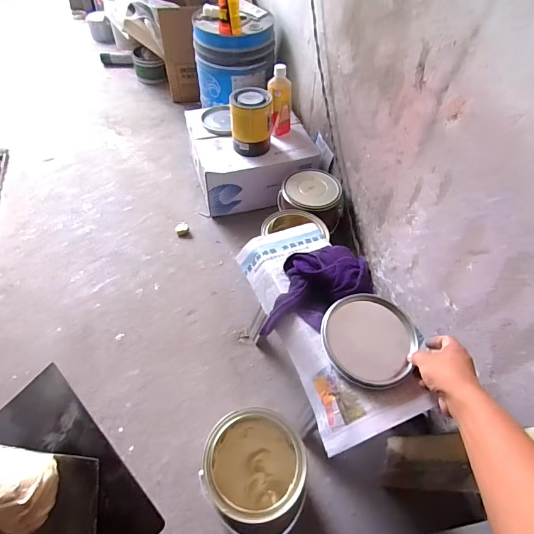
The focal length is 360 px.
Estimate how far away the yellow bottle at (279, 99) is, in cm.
103.5
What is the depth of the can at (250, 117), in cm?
99.9
